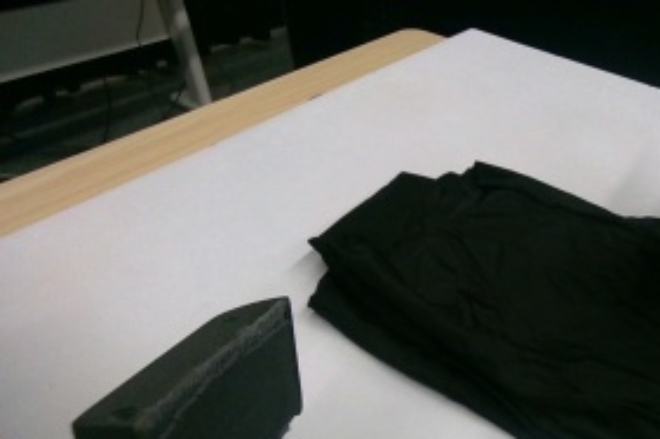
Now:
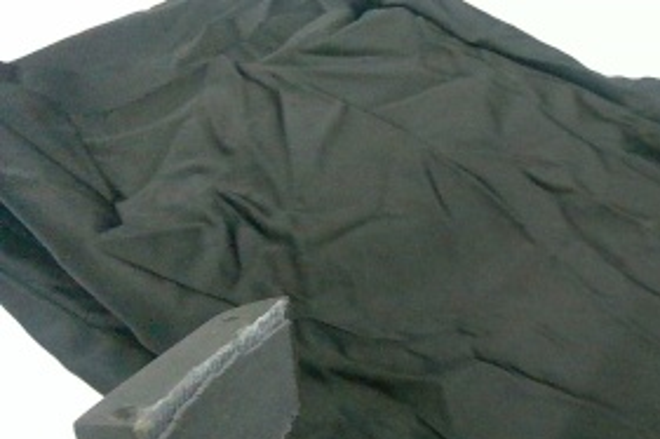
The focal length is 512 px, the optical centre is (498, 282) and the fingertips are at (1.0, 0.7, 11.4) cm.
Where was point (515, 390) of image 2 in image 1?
[606, 370]
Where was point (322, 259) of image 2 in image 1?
[512, 317]
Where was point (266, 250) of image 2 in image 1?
[486, 313]
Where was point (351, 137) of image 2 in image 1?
[508, 259]
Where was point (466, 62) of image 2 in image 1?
[552, 217]
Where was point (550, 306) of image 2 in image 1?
[615, 334]
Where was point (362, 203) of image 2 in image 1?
[522, 291]
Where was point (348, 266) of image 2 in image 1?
[523, 319]
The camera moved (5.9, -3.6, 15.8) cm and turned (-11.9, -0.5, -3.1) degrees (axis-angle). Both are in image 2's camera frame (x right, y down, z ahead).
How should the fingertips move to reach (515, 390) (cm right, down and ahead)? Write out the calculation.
Match in image 1: (606, 370)
Lens distortion: small
Corrected for the turn = (606, 370) rotated by (11.9, 0.5, 3.1) degrees = (607, 269)
Disparity in y = 269 - 390 = -121 px
Pixels from centre = 269 - 282 = -13 px
Depth = (focal length * move down - pixels from centre * move ahead) / disparity = (512 * (-3.6) - (-13) * 15.8) / (-121) = (-1843.2 - (-205.4)) / (-121) = -1637.8 / (-121) = 13.5 cm
Right of the camera = (x - centre x) * depth / focal length = (515 - 498) * 13.5 / 512 = 0.4 cm
Down from the camera = (y - centre y) * depth / focal length = (390 - 282) * 13.5 / 512 = 2.8 cm
Offset = (right, down, depth) - fingertips = (0.4, 2.8, 13.5) - (1.0, 0.7, 11.4) = (-0.6, 2.1, 2.1) cm
Would the fingertips close on that exact spot? no
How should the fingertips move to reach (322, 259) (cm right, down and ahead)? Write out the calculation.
Match in image 1: (512, 317)
Lens distortion: small
Corrected for the turn = (512, 317) rotated by (11.9, 0.5, 3.1) degrees = (518, 211)
Disparity in x = 518 - 322 = 196 px
Pixels from centre = 518 - 498 = 20 px
Depth = (focal length * move right - pixels from centre * move ahead) / disparity = (512 * 5.9 - 20 * 15.8) / 196 = (3020.8 - 316) / 196 = 2704.8 / 196 = 13.8 cm
Right of the camera = (x - centre x) * depth / focal length = (322 - 498) * 13.8 / 512 = -4.7 cm
Down from the camera = (y - centre y) * depth / focal length = (259 - 282) * 13.8 / 512 = -0.6 cm
Offset = (right, down, depth) - fingertips = (-4.7, -0.6, 13.8) - (1.0, 0.7, 11.4) = (-5.7, -1.3, 2.4) cm
Would the fingertips close on that exact spot? no
